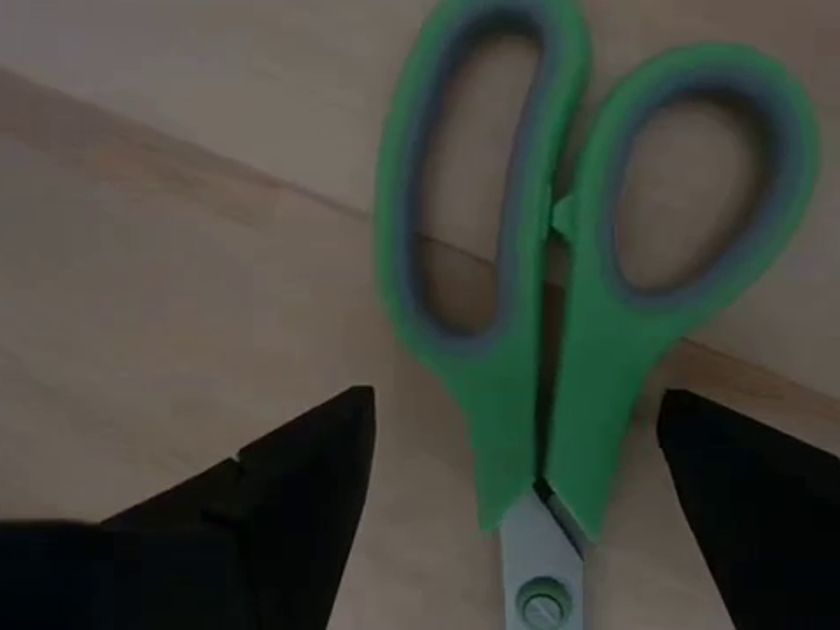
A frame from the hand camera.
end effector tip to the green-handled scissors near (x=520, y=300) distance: 27 mm
